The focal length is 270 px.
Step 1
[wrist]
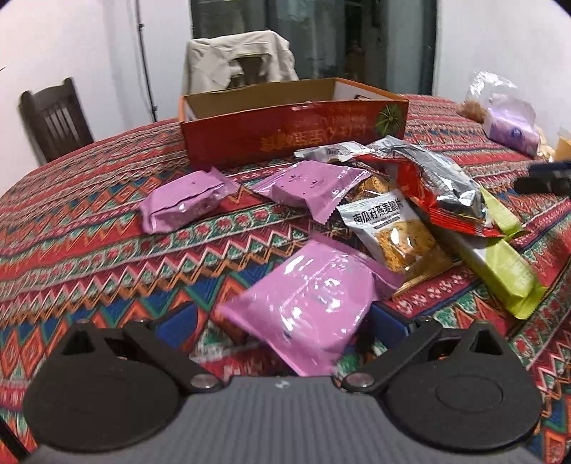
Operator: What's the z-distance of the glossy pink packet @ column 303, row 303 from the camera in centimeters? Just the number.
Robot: 13.4
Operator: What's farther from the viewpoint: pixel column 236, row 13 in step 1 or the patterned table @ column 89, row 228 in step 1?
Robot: pixel column 236, row 13 in step 1
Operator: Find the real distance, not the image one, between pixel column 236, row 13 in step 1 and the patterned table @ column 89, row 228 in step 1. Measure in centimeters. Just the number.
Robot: 265.7
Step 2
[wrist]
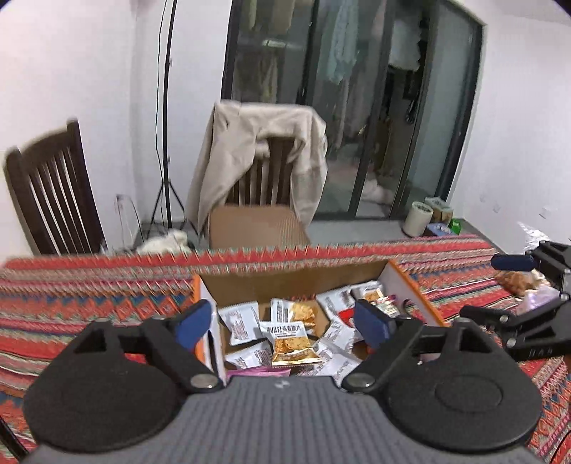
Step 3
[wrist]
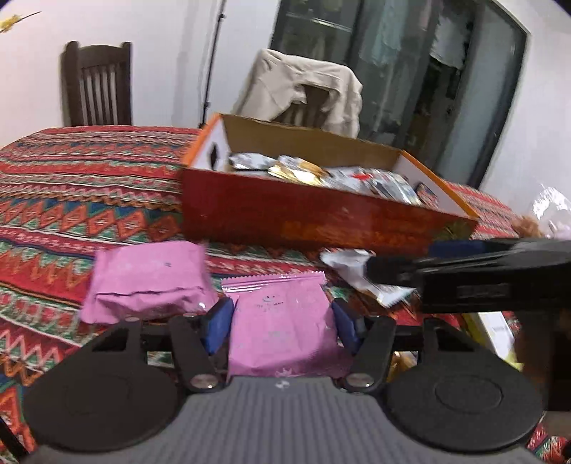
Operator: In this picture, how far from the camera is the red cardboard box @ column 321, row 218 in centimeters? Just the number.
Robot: 22.7
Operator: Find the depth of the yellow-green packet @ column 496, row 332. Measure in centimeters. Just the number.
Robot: 17.4
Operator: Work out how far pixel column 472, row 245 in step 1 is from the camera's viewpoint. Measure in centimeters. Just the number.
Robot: 16.7
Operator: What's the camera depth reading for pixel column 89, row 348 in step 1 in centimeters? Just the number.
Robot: 6.9
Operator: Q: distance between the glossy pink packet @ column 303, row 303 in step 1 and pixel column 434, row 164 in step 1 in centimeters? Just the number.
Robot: 16.0
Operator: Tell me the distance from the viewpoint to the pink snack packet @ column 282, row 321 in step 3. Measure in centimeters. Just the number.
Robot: 12.9
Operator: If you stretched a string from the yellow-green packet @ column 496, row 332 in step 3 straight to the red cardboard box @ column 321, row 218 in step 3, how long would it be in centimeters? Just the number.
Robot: 20.0
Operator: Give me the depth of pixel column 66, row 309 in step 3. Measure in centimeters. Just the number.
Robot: 13.9
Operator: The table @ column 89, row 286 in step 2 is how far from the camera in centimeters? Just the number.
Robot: 37.4
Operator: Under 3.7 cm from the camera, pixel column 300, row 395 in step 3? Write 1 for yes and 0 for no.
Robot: 0
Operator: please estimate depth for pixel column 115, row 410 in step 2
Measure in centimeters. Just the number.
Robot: 4.0
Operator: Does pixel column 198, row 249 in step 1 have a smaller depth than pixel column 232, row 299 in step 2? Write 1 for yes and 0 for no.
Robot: 1
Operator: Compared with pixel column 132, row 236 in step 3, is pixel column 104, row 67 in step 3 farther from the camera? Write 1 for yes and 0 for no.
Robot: 1
